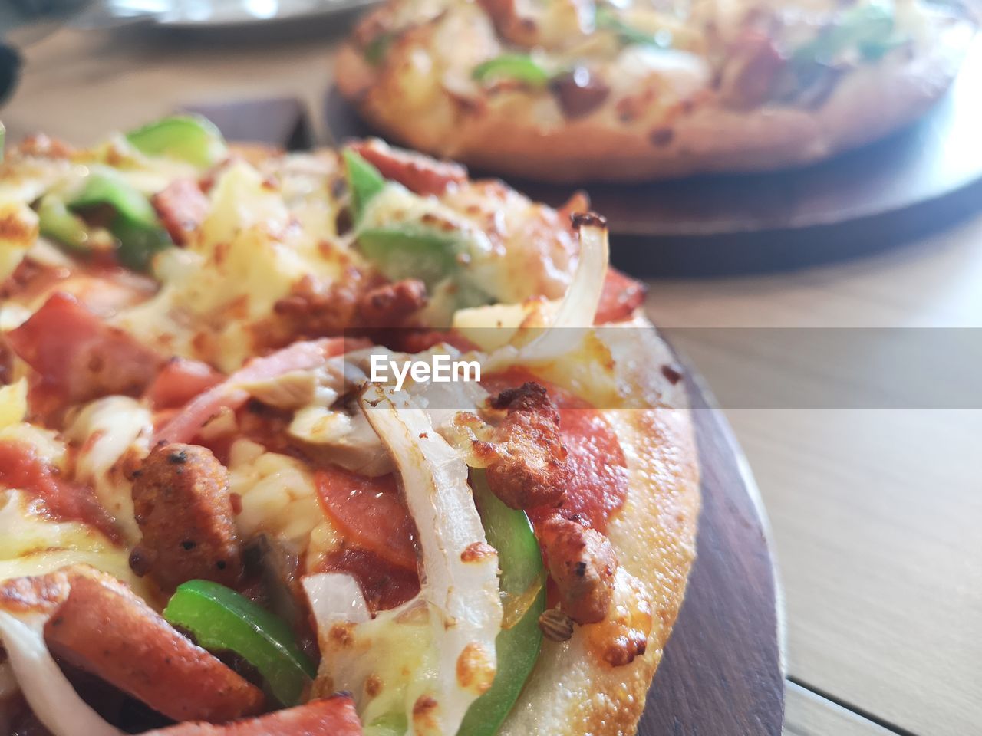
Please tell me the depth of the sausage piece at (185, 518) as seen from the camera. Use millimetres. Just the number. 212
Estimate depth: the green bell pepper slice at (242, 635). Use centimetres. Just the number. 20.6
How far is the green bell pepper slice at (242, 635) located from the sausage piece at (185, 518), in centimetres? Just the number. 2.3
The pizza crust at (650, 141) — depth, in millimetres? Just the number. 388
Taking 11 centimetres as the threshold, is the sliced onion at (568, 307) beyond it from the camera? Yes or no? yes
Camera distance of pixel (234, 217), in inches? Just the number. 11.5
